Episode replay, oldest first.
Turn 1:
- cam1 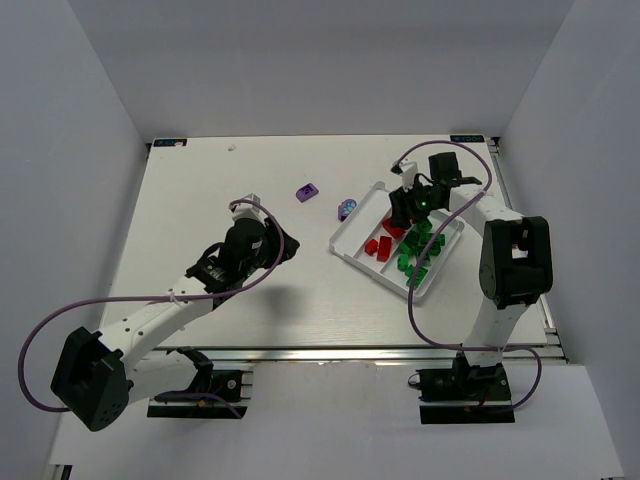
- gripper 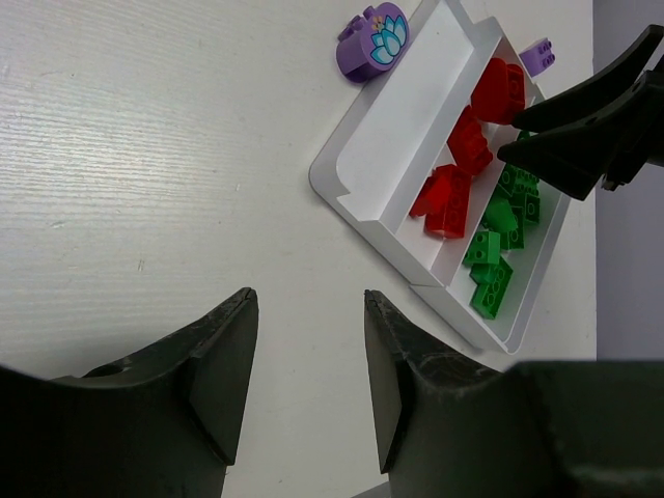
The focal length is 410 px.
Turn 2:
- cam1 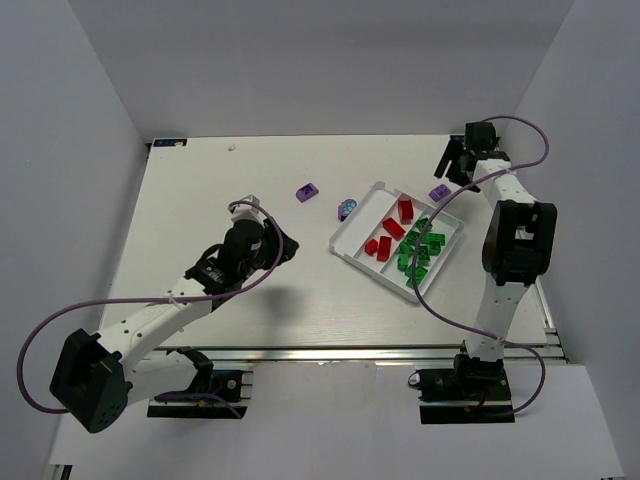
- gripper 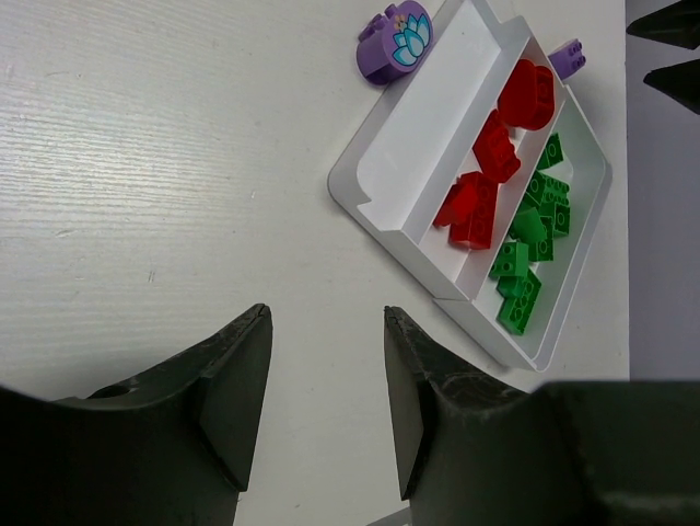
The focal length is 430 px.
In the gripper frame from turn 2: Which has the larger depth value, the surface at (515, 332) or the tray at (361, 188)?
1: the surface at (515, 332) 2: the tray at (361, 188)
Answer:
1
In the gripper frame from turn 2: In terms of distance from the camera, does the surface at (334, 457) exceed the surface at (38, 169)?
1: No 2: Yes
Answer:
2
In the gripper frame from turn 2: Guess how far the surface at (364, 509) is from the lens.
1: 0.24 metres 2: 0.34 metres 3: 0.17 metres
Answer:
2
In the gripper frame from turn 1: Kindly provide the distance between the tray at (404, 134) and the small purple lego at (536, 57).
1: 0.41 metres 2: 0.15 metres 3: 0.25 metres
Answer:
3
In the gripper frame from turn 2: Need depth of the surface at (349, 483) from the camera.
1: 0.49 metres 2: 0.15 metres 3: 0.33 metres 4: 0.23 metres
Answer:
3
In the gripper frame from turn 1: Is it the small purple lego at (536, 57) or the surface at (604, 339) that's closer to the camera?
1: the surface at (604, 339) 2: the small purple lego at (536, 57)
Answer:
2
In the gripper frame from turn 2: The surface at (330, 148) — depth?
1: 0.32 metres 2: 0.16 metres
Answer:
1
